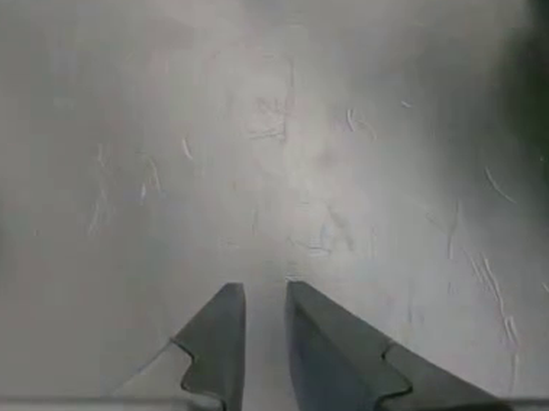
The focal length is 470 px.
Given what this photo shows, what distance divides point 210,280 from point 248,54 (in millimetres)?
143

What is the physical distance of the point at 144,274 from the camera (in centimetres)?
27.4

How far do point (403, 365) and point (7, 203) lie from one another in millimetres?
288

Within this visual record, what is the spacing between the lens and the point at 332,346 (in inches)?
2.90

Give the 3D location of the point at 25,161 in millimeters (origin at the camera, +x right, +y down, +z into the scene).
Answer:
(-162, -29, 289)

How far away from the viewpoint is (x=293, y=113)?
29.1cm

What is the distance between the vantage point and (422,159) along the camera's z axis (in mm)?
283

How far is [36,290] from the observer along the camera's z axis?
273mm

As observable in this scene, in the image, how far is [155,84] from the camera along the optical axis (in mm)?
297

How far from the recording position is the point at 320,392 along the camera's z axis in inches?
3.14

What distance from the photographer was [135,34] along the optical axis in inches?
11.96

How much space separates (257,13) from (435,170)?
0.481ft

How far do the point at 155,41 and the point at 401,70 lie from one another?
155mm

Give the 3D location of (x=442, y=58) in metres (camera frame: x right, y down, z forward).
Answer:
(0.098, -0.087, 0.295)

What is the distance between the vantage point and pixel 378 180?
28.2 centimetres

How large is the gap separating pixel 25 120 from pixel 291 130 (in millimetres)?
175

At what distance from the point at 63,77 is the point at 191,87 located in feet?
0.290

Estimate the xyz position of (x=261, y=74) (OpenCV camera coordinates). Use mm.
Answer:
(-9, -81, 296)
